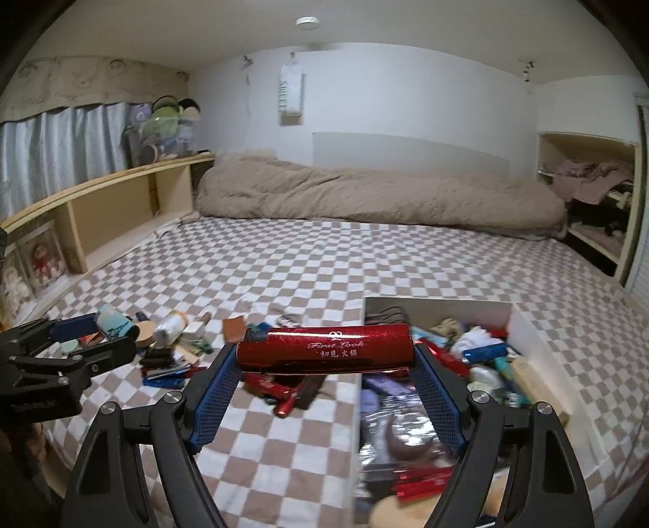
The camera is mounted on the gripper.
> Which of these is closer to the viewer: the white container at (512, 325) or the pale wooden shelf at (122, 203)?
The white container
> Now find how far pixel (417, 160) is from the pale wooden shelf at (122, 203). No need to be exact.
151 centimeters
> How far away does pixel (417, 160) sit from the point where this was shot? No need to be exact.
117 centimeters
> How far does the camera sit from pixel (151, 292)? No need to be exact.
54 centimeters
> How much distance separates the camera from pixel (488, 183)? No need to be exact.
101 centimeters
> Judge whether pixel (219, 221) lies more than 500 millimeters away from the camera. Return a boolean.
True
